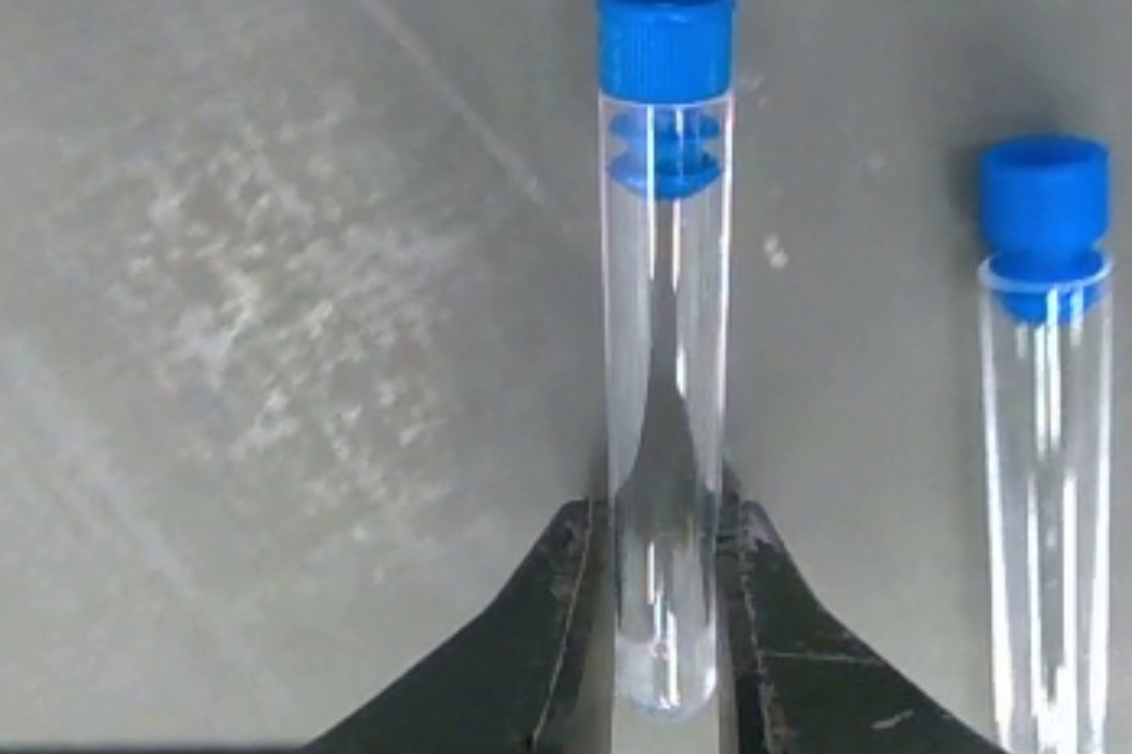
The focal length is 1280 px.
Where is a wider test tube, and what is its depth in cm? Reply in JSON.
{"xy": [665, 37], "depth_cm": 11.6}
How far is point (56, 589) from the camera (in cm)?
16.3
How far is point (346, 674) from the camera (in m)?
0.167
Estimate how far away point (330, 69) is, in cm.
13.3
